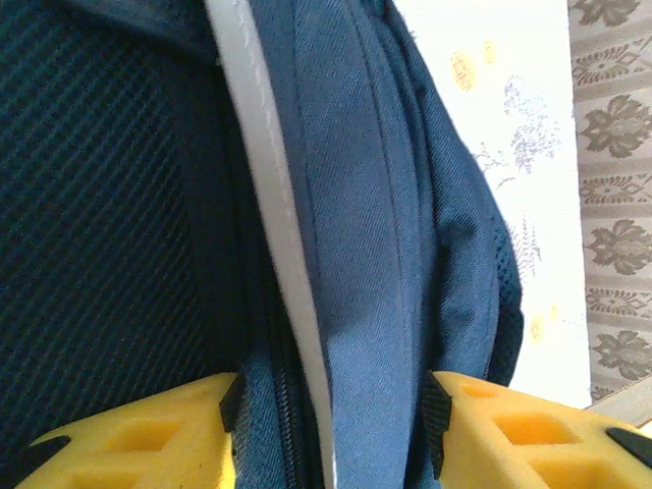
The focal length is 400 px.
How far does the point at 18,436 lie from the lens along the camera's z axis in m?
0.07

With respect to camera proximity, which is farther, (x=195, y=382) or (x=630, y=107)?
(x=630, y=107)

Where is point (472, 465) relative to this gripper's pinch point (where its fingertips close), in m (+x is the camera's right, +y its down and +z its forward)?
(0.022, 0.003, -0.028)

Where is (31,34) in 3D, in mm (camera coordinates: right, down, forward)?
(-49, -35, 64)

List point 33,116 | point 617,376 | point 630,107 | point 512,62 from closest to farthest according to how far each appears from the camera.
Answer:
point 33,116 → point 512,62 → point 630,107 → point 617,376

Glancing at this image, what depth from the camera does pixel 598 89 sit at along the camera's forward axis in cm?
44.9

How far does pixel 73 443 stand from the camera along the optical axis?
0.203 ft

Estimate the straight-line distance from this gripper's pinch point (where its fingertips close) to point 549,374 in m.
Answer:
0.37

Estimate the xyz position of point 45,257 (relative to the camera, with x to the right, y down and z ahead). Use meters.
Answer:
(-0.048, 0.002, 0.066)

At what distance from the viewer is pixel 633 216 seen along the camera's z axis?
45.5 centimetres

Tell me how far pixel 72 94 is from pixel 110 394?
0.181 ft

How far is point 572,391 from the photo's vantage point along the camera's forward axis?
42.4 cm

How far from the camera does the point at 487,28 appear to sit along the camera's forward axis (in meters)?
0.29

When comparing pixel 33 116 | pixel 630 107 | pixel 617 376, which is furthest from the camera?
pixel 617 376

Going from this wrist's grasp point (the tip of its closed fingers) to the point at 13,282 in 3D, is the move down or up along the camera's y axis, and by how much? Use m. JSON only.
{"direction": "up", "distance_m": 0.028}

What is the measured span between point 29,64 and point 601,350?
63.3cm

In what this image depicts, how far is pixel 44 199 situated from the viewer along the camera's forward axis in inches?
2.60

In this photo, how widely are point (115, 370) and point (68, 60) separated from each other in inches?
2.22

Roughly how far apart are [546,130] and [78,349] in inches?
15.70

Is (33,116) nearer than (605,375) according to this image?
Yes

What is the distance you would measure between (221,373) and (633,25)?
0.54m

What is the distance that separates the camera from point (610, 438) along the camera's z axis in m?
0.06

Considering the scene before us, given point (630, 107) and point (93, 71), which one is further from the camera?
point (630, 107)

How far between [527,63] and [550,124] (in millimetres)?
67

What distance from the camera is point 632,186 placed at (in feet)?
1.47

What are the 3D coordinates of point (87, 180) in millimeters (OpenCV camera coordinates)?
(-44, -12, 71)

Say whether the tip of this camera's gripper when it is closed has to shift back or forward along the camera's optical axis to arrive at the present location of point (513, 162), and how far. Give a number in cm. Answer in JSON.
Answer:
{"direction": "forward", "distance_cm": 22.5}
